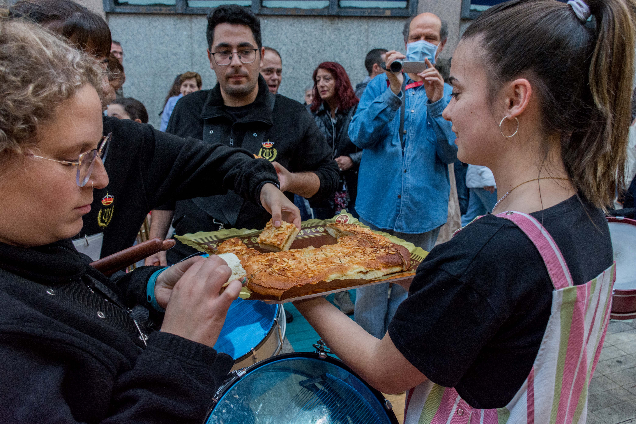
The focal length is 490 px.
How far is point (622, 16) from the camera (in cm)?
75.6
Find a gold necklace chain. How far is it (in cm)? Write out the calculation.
Location: (523, 183)
Opposite edges: (492, 208), (567, 178)
Size in the image = √((567 - 492)² + (208 - 178)²) = 81 px
Real size ≈ 14.1 cm
Depth = focal length · real size / size in the image = 490 · 14.1 / 81 = 85.3 cm
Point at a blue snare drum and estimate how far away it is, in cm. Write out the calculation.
Location: (252, 332)
Opposite edges: (227, 354), (281, 305)
Size in the image = √((281 - 227)² + (354 - 305)²) = 73 px
Real size ≈ 16.0 cm
Depth = focal length · real size / size in the image = 490 · 16.0 / 73 = 107.4 cm
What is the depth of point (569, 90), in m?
0.782
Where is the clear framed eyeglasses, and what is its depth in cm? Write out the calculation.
Location: (83, 161)
Opposite edges: (26, 155), (112, 137)
Size in the image = √((112 - 26)² + (155 - 137)²) = 88 px
Real size ≈ 12.6 cm
Depth = focal length · real size / size in the image = 490 · 12.6 / 88 = 70.2 cm
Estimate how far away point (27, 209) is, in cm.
65.5
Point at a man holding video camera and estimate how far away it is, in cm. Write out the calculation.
Location: (404, 156)
Opposite edges: (381, 336), (422, 13)
Size in the image = √((422 - 381)² + (336 - 13)²) = 326 px
Real size ≈ 122.9 cm
Depth = focal length · real size / size in the image = 490 · 122.9 / 326 = 184.7 cm
